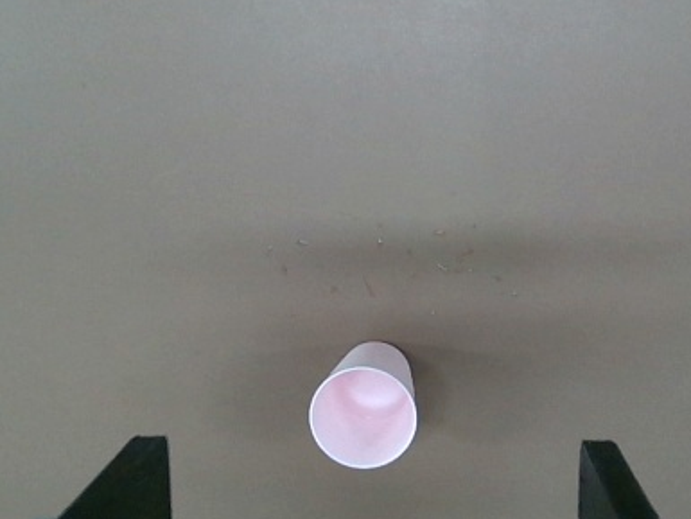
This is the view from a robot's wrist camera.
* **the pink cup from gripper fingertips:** 41.5 centimeters
